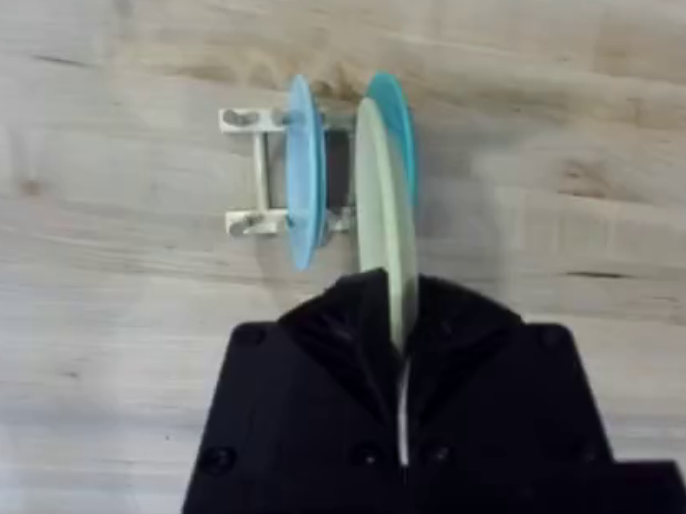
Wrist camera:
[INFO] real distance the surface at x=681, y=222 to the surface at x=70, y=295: 45.2 cm
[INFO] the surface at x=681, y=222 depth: 44.9 cm
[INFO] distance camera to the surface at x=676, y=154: 44.0 cm
